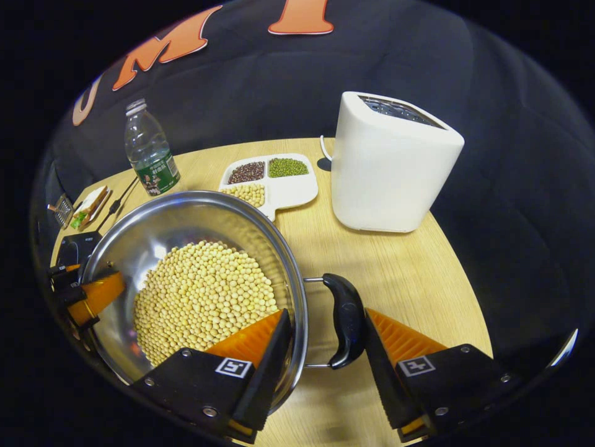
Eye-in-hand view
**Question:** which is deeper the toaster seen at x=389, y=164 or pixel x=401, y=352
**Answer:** the toaster seen at x=389, y=164

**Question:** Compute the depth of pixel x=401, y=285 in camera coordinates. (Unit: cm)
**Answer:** 18.2cm

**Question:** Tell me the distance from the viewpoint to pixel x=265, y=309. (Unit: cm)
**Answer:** 16.2cm

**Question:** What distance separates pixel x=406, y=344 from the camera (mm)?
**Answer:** 74mm

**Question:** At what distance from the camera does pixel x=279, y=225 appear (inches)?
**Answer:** 10.0in

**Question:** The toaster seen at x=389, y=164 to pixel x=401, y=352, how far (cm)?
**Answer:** 16.7cm

